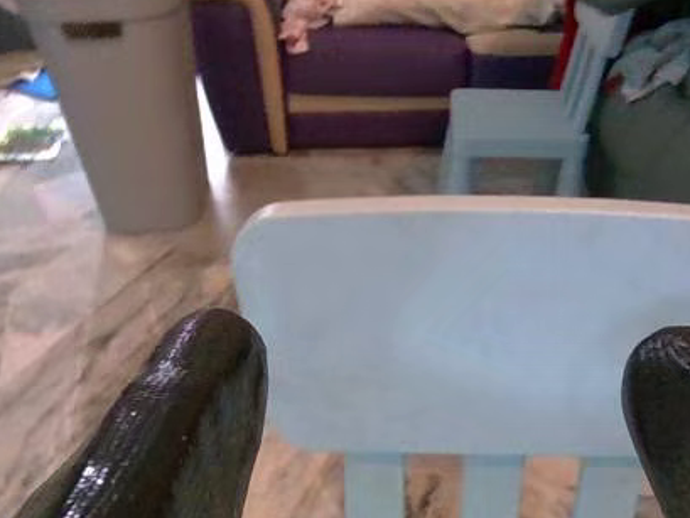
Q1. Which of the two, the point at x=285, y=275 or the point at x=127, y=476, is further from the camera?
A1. point at x=285, y=275

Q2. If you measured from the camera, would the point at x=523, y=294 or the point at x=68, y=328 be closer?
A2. point at x=523, y=294

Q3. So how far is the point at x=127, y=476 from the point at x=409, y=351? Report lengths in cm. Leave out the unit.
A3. 41.4

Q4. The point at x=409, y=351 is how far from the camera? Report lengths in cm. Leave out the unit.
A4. 47.1

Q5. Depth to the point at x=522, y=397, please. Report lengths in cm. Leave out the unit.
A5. 47.7

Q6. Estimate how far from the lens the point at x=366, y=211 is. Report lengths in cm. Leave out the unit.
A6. 44.0

